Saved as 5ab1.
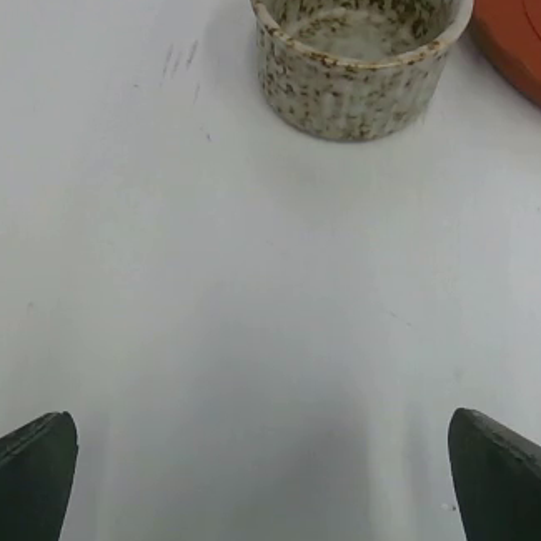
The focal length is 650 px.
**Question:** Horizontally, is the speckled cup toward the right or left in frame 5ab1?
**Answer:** right

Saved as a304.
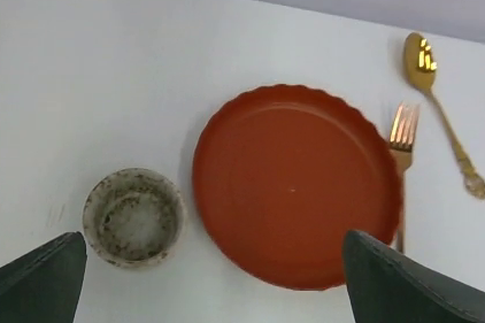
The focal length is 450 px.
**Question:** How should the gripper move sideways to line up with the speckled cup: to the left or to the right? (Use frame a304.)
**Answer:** left

